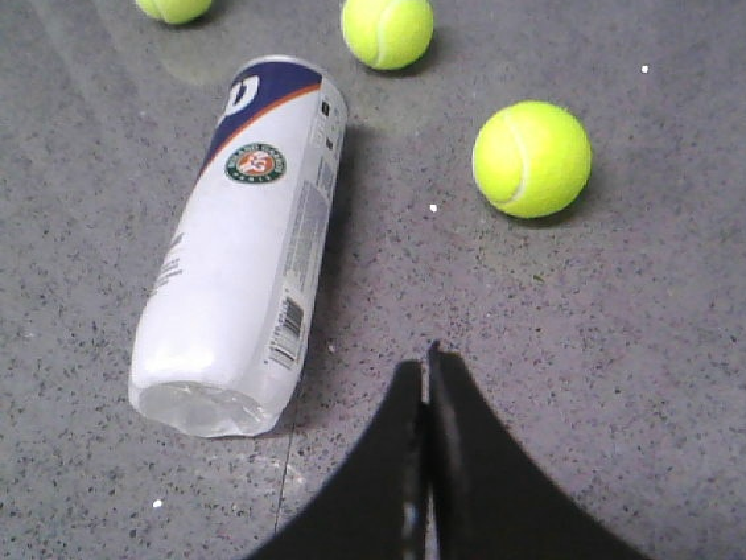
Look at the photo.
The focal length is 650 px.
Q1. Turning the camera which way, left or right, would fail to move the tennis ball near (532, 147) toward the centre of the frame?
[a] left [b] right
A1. [a] left

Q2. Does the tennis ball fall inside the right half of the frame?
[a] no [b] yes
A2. [b] yes

